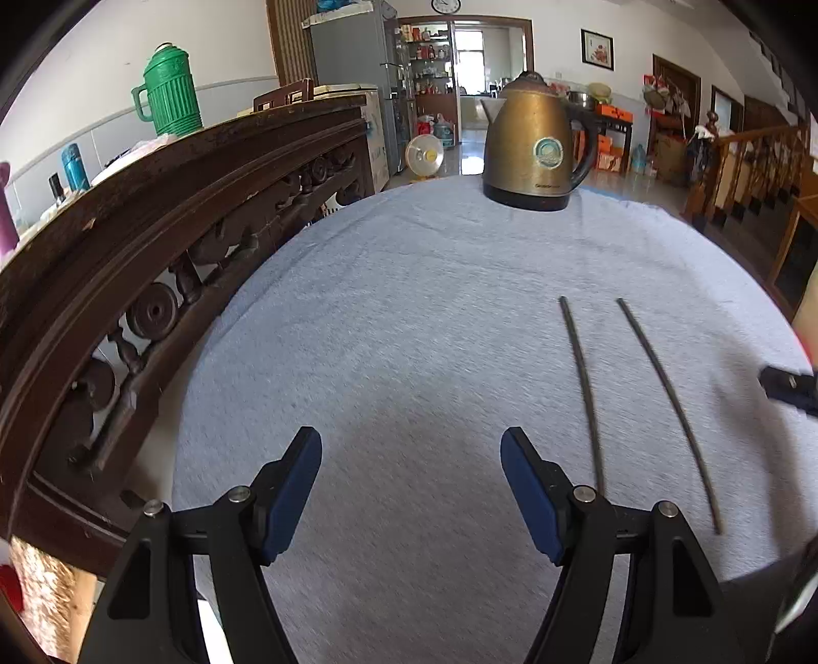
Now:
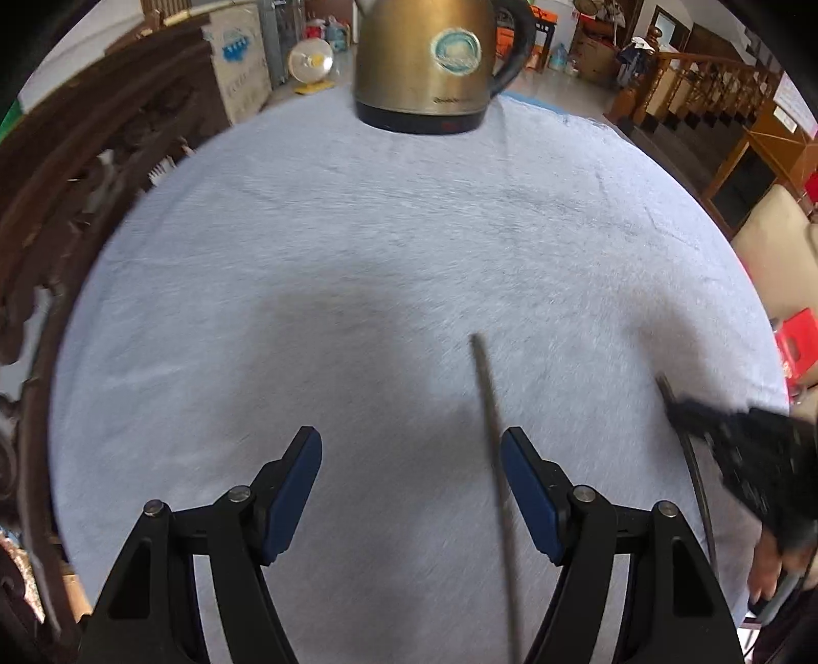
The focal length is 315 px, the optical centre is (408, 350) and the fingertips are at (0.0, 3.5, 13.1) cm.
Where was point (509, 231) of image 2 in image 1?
[580, 288]
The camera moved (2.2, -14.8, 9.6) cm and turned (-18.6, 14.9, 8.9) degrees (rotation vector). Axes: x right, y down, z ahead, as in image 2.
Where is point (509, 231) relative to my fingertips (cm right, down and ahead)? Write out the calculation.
Match in image 1: (580, 288)
Lens distortion: too large to triangulate
Estimated depth ≈ 21.3 cm
Right of the camera ≈ 7.6 cm
Down from the camera ≈ -8.9 cm
Offset = (right, down, depth) - fingertips = (7.6, -8.9, 21.3) - (0.0, 3.5, 13.1) = (7.6, -12.4, 8.2) cm
Between the fingers? no
